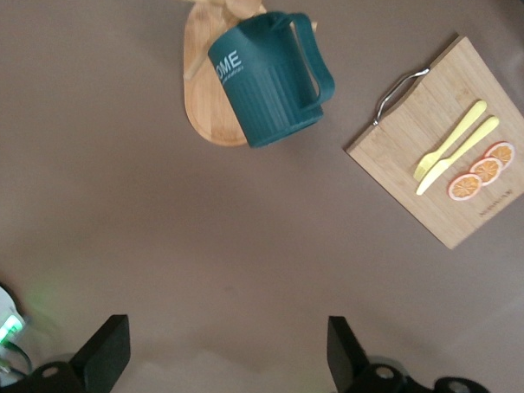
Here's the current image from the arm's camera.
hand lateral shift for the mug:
2.3 cm right.
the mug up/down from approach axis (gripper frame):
17.5 cm up.
